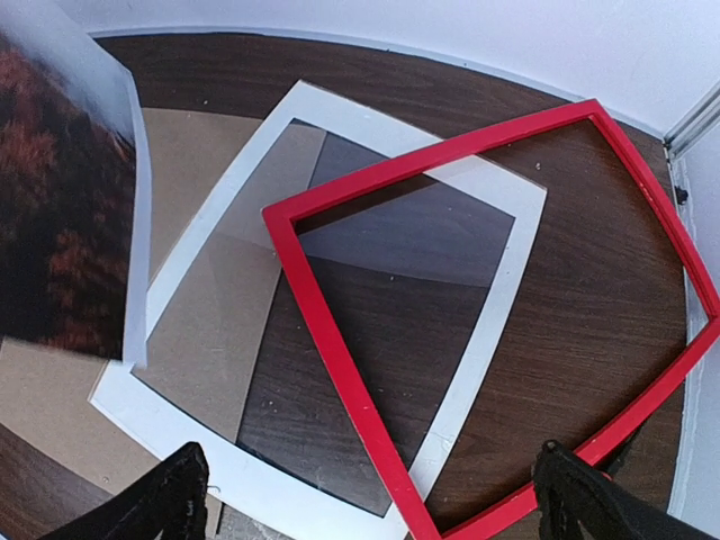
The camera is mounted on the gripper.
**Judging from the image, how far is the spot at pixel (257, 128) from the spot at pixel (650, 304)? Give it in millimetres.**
470

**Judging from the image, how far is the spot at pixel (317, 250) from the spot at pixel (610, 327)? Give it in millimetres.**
298

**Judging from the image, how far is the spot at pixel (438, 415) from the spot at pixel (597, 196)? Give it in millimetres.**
300

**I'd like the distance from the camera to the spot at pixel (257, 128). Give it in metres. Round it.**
0.38

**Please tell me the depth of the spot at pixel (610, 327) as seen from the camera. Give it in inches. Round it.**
13

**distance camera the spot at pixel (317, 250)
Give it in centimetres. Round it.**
34

